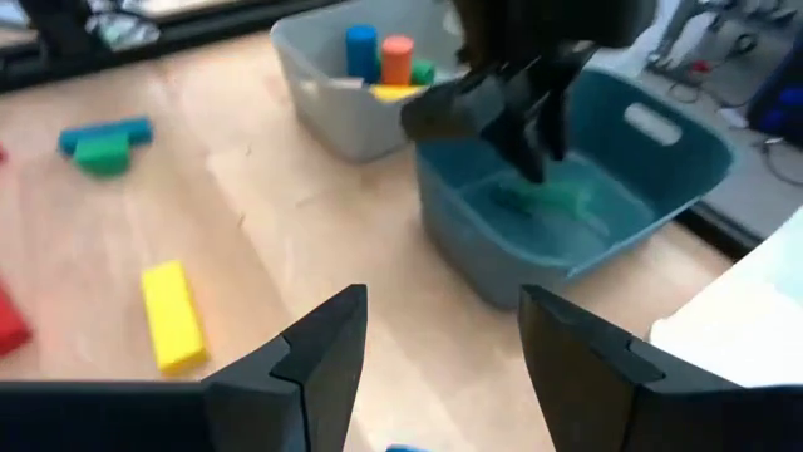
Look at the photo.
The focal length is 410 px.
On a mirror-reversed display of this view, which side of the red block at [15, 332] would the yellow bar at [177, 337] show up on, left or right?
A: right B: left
B: left
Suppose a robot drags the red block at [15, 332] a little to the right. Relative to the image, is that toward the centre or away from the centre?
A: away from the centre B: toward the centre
B: toward the centre
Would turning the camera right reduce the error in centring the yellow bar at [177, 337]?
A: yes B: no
B: no
